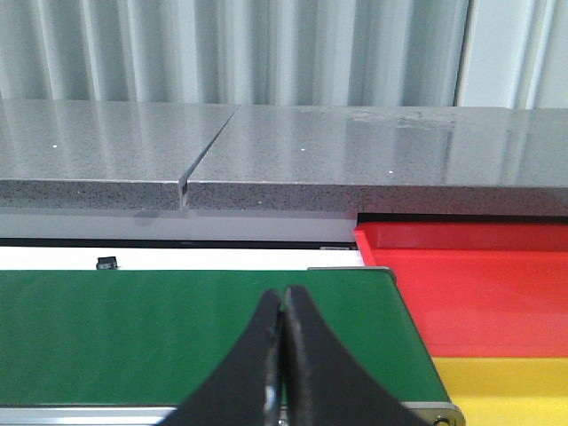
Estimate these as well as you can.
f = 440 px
Operator: Could you tell me how far apart the red tray at pixel (470, 284) and the green belt at pixel (178, 329) really are, in millimeters? A rough figure will do. Answer in a sentence.
Robot: Going straight from the red tray at pixel (470, 284) to the green belt at pixel (178, 329) covers 342 mm.
Operator: Could you tell me how far apart point (532, 46) and the yellow tray at pixel (506, 390) really are, in millimeters? A rough figure will do. Answer in a sentence.
Robot: Going straight from point (532, 46) to the yellow tray at pixel (506, 390) covers 942 mm.
Operator: Could you tell me how far apart point (371, 169) and point (476, 103) really are, in millimeters? A rough figure will do. Answer in a sentence.
Robot: Going straight from point (371, 169) to point (476, 103) covers 632 mm.
Operator: Could you tell me how far apart point (546, 21) and point (183, 75) really are, in millimeters? A rough figure will do. Answer in a sentence.
Robot: Going straight from point (546, 21) to point (183, 75) covers 859 mm.
Operator: Could you tell me how far apart point (430, 237) and point (74, 21) really are, in millimeters? A rough figure will do. Answer in a sentence.
Robot: Going straight from point (430, 237) to point (74, 21) covers 1003 mm.
Operator: Which of point (546, 21) and the red tray at pixel (470, 284) is at the front, depth-wise? Answer in a sentence.
Robot: In the depth comparison of point (546, 21) and the red tray at pixel (470, 284), the closer one is the red tray at pixel (470, 284).
